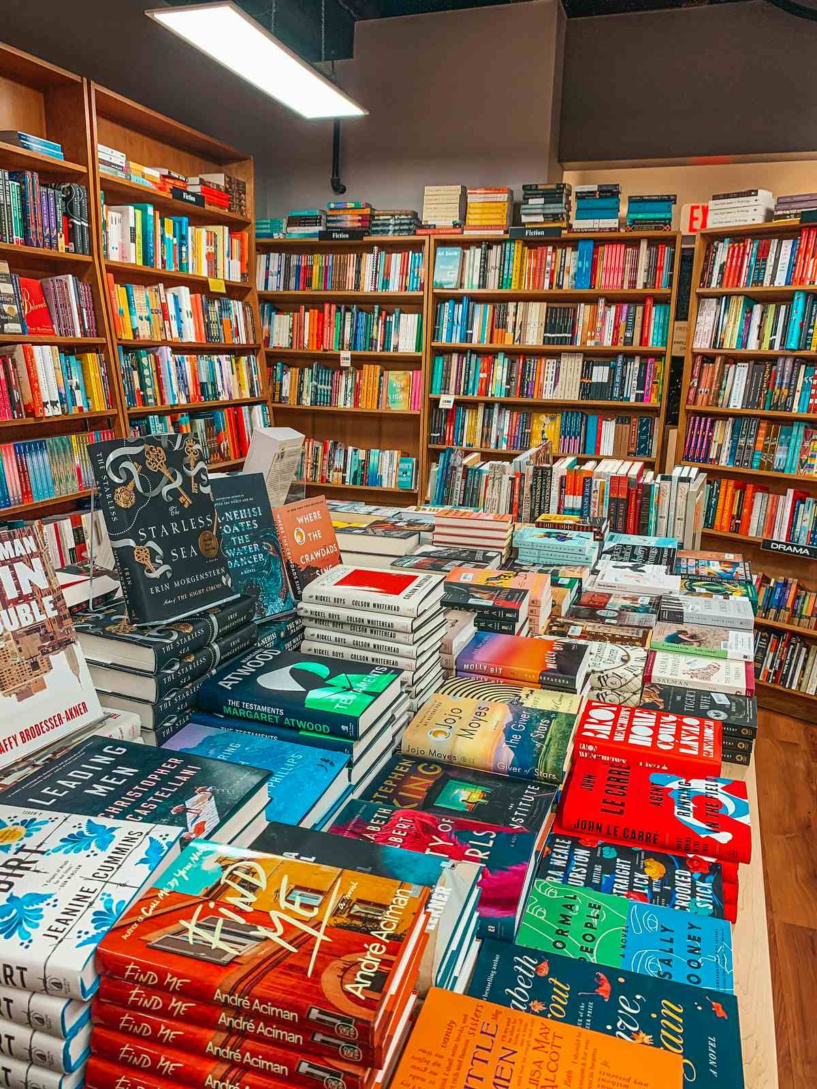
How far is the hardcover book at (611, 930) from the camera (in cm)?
105.7
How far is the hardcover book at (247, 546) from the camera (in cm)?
171.1
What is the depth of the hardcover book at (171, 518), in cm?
143.3
